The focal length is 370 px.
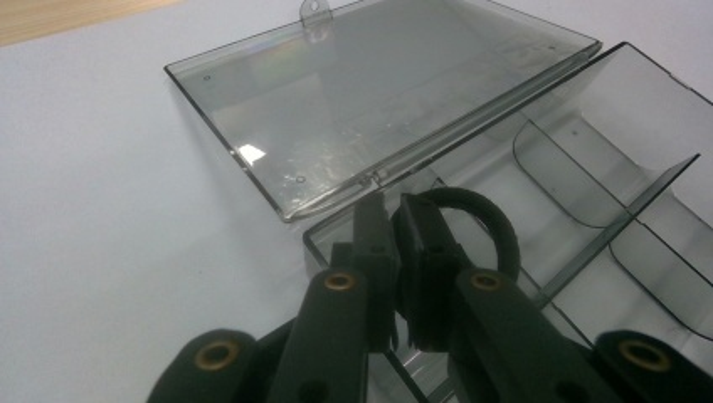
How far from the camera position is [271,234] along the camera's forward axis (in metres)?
0.15

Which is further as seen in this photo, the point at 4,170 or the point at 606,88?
the point at 606,88

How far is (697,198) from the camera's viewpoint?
0.627 feet

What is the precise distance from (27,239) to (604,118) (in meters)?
0.27

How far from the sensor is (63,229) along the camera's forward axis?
0.14m

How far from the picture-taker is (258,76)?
0.614ft

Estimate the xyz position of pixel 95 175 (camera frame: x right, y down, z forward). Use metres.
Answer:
(-0.111, -0.011, 0.153)

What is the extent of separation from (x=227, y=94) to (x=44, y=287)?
109 mm

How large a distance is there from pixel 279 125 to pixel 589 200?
149mm

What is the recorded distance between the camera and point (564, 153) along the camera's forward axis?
0.16 metres

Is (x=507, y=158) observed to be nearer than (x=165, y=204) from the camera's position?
No

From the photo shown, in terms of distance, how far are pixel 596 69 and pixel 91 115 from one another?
23.9 cm

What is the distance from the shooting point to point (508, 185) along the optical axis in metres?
0.18

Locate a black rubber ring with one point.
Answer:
(470, 220)

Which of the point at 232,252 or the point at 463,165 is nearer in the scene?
the point at 232,252

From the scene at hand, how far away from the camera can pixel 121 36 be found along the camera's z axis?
0.632 ft

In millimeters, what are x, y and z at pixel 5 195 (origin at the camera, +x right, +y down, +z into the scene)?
(-140, -3, 144)

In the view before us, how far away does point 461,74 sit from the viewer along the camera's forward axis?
18.0 cm
